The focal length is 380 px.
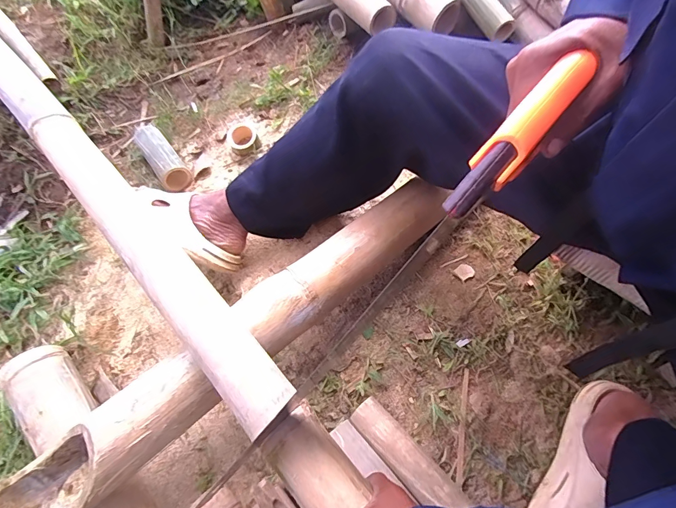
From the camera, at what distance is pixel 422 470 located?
488 mm

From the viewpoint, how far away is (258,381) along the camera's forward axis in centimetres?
40.7

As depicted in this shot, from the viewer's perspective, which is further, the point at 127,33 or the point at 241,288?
the point at 127,33

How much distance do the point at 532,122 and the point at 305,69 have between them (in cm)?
74.1

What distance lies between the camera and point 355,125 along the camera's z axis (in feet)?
1.705

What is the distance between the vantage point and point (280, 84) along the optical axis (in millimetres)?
871

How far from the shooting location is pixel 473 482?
52.0 cm

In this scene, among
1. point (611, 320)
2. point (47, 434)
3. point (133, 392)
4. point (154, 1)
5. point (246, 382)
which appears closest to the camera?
point (246, 382)

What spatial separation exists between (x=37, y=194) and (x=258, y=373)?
77.6 centimetres

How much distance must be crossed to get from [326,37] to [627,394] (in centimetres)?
92.5

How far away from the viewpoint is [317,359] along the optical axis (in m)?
0.599

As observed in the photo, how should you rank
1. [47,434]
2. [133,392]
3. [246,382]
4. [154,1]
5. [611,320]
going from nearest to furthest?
[246,382], [133,392], [47,434], [611,320], [154,1]

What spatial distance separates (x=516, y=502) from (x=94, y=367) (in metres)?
0.668

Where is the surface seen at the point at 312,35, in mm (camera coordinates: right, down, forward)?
(-64, -542, 941)

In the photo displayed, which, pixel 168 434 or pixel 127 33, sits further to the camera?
pixel 127 33

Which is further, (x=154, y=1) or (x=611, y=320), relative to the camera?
(x=154, y=1)

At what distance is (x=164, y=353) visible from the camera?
64.0 cm

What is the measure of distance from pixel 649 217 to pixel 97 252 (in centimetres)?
86.5

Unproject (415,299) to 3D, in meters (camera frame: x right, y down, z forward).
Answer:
(0.131, 0.077, 0.640)

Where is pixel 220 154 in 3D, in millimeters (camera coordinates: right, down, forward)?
(-257, -218, 828)

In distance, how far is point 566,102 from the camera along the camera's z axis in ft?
0.898

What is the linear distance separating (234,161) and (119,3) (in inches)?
23.72

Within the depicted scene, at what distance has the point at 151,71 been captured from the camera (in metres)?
0.955
